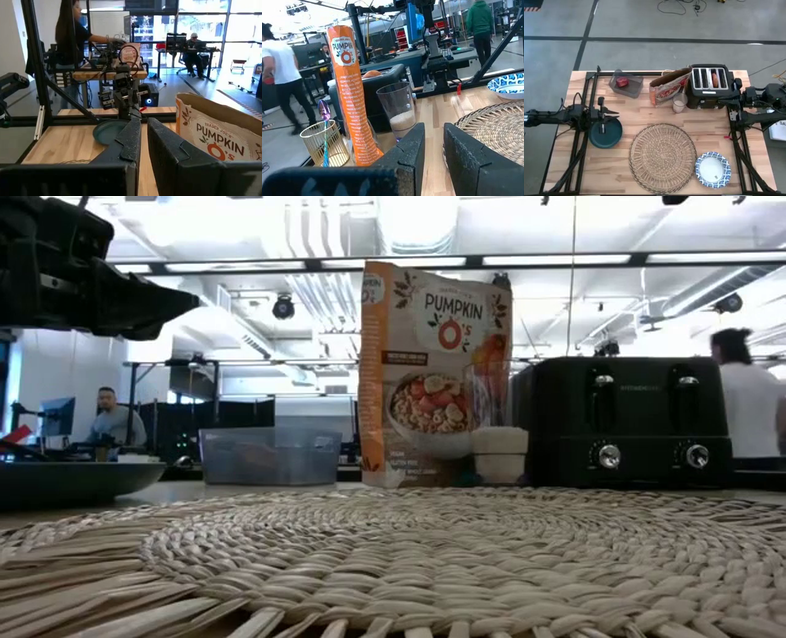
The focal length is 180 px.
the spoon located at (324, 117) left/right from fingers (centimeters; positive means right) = -25
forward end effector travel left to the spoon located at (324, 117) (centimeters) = 31
